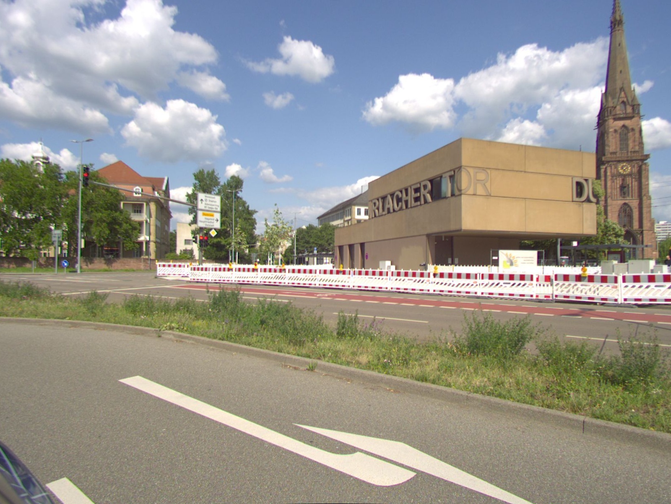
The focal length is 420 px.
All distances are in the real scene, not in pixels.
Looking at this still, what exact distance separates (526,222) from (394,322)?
15.5m

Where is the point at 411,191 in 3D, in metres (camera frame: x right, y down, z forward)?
(4.88, -3.76, 26.62)

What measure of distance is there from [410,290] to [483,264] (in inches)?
348

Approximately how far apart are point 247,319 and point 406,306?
6412 millimetres

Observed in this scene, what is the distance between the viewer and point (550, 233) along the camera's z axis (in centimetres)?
2312

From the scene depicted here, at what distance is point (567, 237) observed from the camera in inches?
975

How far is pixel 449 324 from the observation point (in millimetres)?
9866

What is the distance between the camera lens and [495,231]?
2199cm

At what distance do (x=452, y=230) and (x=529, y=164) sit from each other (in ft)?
18.6

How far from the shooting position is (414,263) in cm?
2619

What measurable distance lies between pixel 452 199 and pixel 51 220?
76292 millimetres

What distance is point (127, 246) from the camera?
79228mm

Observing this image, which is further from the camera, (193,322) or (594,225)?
(594,225)

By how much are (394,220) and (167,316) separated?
71.1ft

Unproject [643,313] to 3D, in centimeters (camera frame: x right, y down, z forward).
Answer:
(851, 166, 1151)

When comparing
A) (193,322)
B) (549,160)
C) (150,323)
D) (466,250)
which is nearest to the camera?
(150,323)

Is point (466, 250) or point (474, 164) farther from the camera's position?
point (466, 250)

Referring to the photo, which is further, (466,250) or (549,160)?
(466,250)

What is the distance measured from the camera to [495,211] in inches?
866

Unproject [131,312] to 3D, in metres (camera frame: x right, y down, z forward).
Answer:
(-4.62, 1.33, 9.54)

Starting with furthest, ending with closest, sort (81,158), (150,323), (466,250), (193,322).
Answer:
(81,158) → (466,250) → (193,322) → (150,323)

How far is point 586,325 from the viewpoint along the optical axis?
953 cm

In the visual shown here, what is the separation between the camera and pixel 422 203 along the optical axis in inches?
996
